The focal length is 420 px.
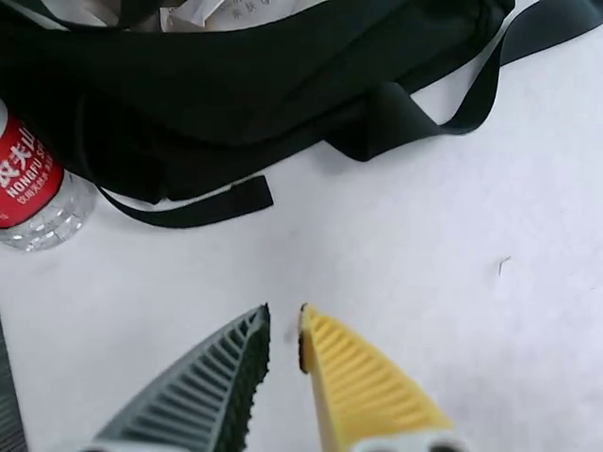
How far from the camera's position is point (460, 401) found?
0.21 m

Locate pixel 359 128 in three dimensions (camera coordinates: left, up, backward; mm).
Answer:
(-37, 63, -270)

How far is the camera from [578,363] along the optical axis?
0.21m

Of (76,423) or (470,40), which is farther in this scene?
(470,40)

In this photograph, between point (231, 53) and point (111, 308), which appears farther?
point (111, 308)

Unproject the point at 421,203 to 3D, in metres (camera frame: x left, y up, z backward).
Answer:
(-0.074, 0.014, -0.261)

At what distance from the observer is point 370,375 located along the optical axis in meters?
0.10

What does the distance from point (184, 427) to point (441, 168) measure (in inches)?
9.18

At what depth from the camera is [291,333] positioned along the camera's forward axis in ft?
0.76

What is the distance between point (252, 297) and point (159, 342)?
57mm

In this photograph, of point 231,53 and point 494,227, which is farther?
point 494,227

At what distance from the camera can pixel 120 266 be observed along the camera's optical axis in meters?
0.26

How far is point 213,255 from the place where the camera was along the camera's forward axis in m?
0.26

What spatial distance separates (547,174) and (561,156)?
0.68 inches

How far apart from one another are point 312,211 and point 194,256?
7.8 centimetres

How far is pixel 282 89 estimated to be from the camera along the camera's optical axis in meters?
0.22

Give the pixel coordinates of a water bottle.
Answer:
(33,188)

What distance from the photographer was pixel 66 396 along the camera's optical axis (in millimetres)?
228

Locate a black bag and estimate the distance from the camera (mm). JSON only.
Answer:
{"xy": [236, 85], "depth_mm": 206}
